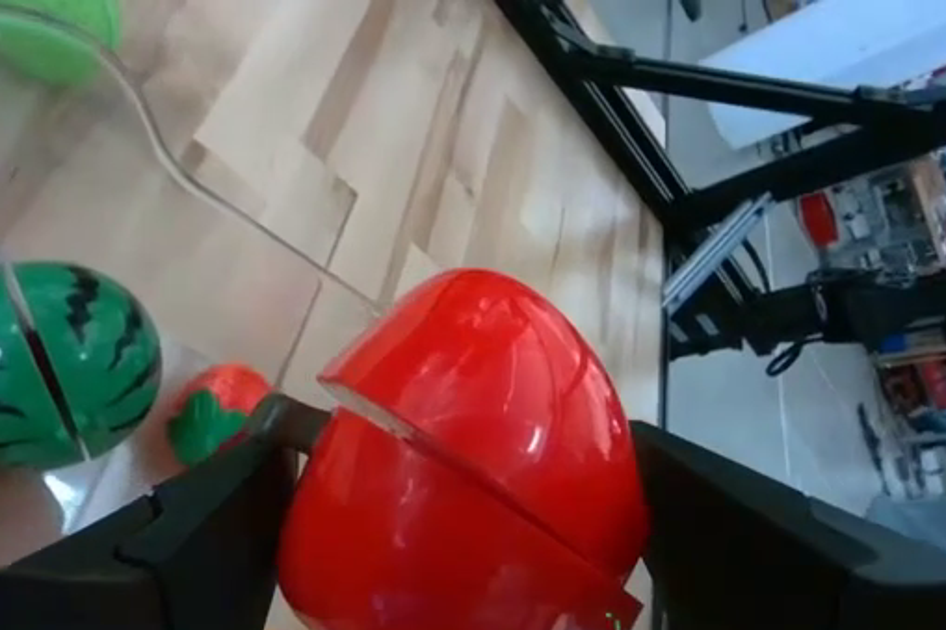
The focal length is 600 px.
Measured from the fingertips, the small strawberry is 12 cm away.
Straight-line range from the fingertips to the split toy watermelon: 12 cm.
